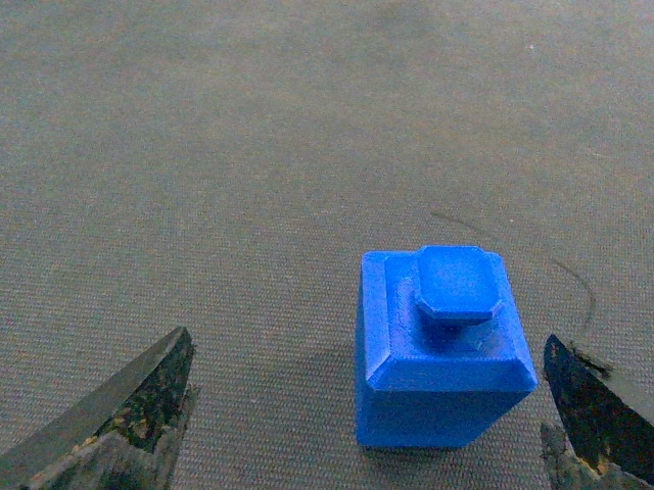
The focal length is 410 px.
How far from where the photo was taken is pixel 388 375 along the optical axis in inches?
4.06

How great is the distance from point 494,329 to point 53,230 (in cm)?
24.5

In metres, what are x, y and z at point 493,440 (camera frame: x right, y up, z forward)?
(0.062, -0.074, 0.164)

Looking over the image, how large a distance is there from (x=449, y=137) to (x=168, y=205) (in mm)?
198

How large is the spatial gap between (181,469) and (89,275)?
0.383 feet

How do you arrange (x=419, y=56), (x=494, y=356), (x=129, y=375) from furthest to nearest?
(x=419, y=56)
(x=494, y=356)
(x=129, y=375)

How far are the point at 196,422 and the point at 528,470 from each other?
0.430 feet

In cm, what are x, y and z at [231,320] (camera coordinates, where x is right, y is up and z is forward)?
(-5.2, -3.1, 19.9)

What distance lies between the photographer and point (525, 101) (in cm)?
33.3

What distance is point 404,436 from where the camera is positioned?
0.144 metres

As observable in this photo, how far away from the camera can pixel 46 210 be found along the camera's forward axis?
246mm

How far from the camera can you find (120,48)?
39.1 centimetres

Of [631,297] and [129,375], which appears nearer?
[129,375]

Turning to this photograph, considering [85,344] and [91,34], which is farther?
[91,34]

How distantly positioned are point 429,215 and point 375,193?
0.120ft

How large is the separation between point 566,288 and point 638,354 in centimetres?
4.2

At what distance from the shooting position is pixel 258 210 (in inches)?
9.70

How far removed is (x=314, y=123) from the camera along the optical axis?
0.309m

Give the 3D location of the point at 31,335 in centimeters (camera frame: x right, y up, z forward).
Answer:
(-14.5, -3.8, 19.3)

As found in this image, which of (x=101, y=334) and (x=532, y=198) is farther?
(x=532, y=198)

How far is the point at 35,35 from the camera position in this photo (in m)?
0.409

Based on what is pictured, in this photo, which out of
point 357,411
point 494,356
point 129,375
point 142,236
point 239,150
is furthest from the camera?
point 239,150

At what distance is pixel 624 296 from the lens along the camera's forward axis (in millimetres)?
210
